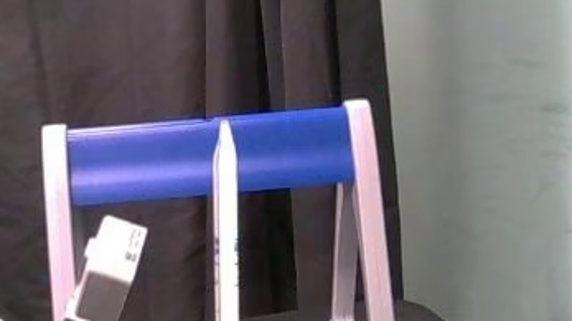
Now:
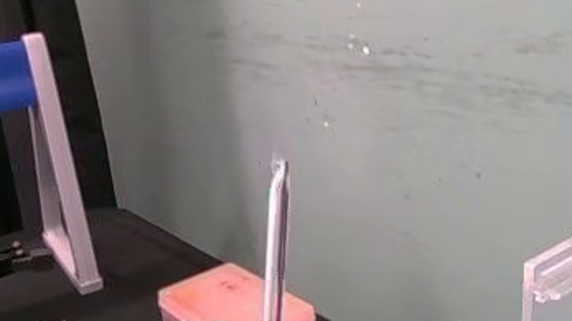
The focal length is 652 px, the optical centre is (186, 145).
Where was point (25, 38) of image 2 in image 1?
[347, 105]
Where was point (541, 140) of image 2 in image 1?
out of view
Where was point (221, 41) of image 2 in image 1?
[561, 118]
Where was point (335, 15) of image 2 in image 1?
out of view
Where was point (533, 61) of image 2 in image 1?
out of view
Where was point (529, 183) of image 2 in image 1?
out of view
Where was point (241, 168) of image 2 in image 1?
[568, 274]
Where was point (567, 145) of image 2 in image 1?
out of view
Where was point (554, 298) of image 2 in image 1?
out of view
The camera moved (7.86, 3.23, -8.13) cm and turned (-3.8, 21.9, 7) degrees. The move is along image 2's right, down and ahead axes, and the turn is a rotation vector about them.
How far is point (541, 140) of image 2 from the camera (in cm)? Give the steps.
In image 1: out of view, so can't triangulate
Depth ≈ 66.0 cm
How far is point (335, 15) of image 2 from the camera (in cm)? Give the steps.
In image 1: out of view, so can't triangulate
Depth ≈ 86.3 cm
